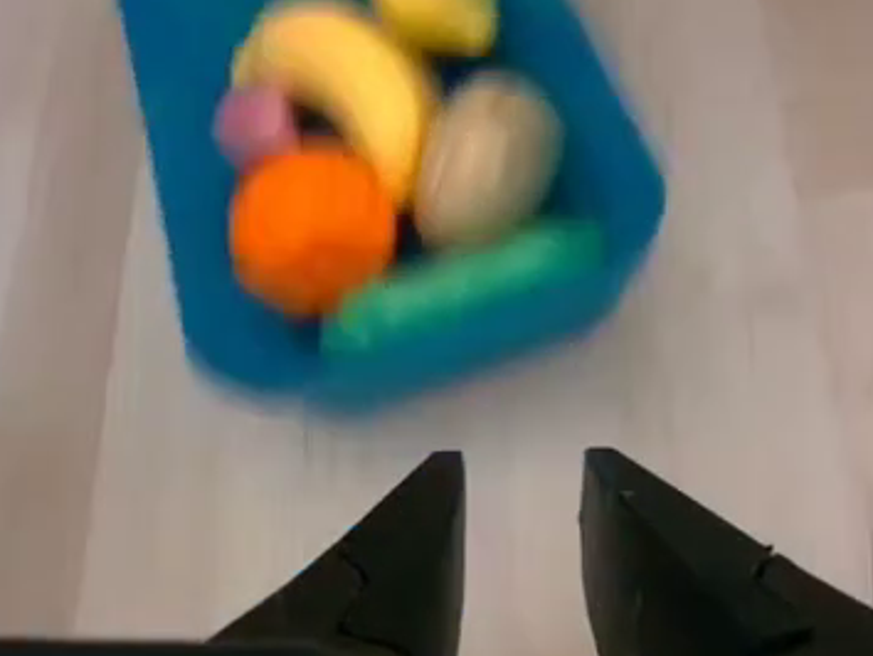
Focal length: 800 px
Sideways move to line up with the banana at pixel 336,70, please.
left 1.6 in
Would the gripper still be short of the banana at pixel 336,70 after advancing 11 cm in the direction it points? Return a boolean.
true
